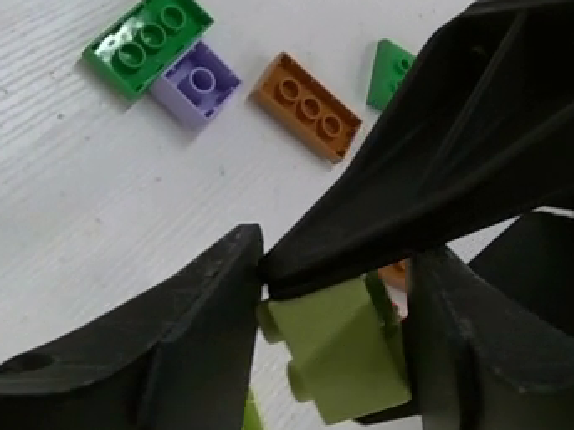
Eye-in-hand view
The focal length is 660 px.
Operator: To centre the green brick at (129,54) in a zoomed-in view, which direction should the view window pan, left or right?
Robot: Left.
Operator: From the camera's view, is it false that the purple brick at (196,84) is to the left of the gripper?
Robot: No.
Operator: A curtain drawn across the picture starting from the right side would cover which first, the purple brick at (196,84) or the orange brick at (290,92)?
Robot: The orange brick.
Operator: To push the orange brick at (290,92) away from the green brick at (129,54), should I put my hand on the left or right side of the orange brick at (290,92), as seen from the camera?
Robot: Left.
